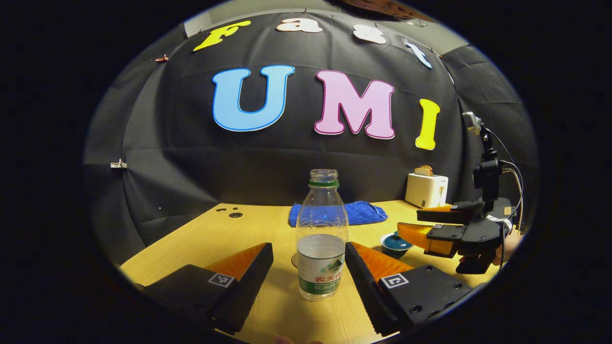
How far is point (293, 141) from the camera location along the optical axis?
557 mm

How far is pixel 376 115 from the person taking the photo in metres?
0.556

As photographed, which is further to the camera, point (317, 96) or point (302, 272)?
point (317, 96)

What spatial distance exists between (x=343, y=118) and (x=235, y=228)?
1.902 ft

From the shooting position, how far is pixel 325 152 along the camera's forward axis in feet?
1.926

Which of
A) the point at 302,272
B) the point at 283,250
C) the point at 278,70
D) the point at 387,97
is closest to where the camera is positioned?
the point at 302,272

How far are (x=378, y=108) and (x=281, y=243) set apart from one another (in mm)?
661

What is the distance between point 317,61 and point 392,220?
2.493 feet

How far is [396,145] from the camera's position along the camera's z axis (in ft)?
2.021

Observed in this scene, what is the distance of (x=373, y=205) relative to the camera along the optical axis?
57.7 centimetres

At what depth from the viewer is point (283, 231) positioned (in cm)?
43.0

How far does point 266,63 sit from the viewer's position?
445 millimetres

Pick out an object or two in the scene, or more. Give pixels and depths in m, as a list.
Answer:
- wooden table [248, 229]: 0.423 m

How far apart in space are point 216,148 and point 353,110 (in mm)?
568

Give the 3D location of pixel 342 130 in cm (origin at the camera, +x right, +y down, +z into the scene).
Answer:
(12.5, -19.2, 56.1)

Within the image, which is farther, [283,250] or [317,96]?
[317,96]

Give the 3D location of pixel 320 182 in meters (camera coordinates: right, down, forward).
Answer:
(0.010, 0.008, 0.149)

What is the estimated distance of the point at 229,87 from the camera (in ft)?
1.478
